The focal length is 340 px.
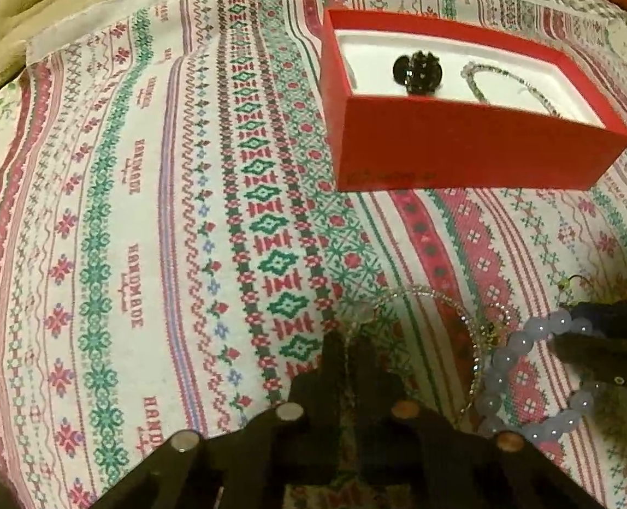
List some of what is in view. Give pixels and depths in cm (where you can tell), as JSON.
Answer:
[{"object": "thin silver bangle", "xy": [446, 312]}, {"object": "pale blue bead bracelet", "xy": [518, 355]}, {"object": "patterned cloth", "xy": [113, 246], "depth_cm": 14.6}, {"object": "beige blanket", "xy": [4, 1]}, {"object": "red box", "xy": [468, 150], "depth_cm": 13.9}, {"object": "black hair clip", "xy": [418, 72], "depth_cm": 13.7}]

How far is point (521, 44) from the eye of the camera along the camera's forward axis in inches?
6.43

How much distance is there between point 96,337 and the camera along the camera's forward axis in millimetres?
128

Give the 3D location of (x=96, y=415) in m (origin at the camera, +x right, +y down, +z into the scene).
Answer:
(-0.097, 0.069, 0.113)

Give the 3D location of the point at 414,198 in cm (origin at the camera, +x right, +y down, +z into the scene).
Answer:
(5.0, -2.8, 16.0)

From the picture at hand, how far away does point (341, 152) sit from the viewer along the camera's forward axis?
0.14m

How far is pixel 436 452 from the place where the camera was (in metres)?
0.06

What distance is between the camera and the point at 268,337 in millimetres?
128

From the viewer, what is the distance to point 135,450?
10.7cm

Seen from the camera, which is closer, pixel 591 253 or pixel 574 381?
pixel 574 381

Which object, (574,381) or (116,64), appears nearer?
(574,381)

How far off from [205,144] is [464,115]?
131mm

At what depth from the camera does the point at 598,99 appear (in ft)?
0.47

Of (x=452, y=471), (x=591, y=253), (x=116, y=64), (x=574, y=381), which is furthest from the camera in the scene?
(x=116, y=64)

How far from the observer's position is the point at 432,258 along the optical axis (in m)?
0.14

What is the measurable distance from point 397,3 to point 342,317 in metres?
0.32

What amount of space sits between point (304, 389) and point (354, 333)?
1.72 inches

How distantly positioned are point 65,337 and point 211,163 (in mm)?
115
